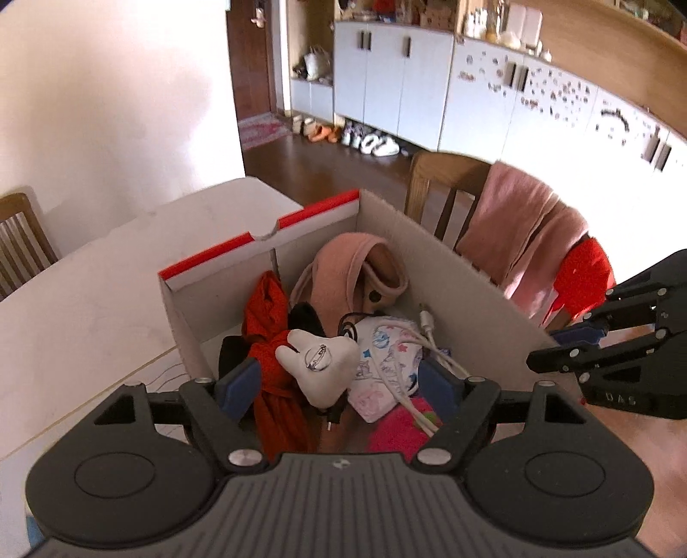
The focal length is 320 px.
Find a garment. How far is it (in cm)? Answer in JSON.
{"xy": [354, 274], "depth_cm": 27.4}
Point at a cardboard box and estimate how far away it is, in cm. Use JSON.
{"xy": [206, 289], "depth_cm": 27.2}
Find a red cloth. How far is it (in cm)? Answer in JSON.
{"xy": [585, 277], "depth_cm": 40.5}
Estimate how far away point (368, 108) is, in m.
2.084
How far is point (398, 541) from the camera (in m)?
0.038
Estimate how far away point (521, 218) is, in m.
0.506
